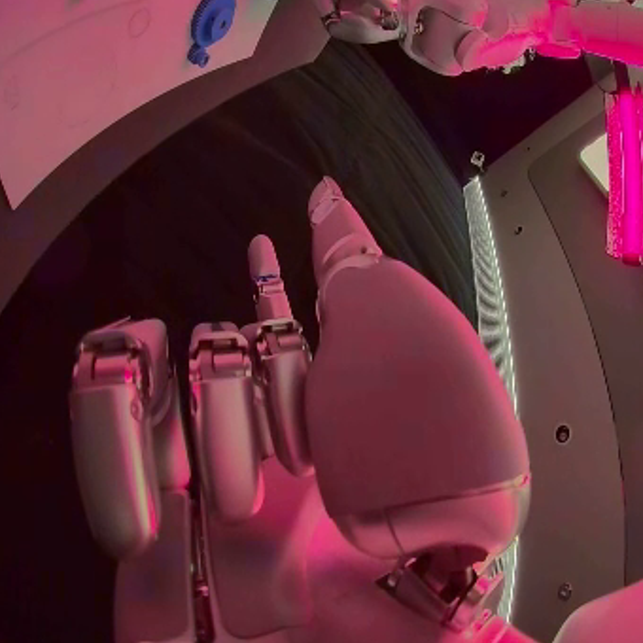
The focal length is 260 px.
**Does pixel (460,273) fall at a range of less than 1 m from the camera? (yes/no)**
no

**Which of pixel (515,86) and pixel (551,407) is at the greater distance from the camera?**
pixel (515,86)

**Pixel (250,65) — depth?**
about 0.37 m

